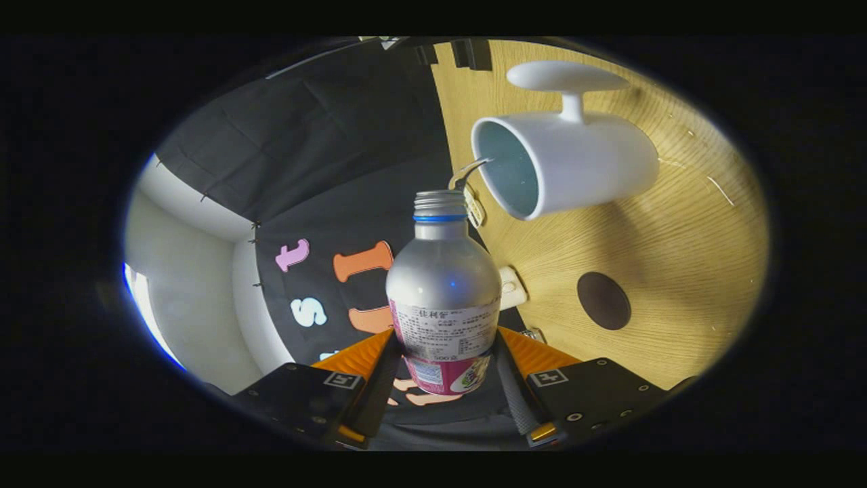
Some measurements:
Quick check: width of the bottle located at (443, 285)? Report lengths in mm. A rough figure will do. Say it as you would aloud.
fifty-seven millimetres
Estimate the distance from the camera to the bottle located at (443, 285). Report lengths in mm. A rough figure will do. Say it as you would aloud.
ninety-five millimetres
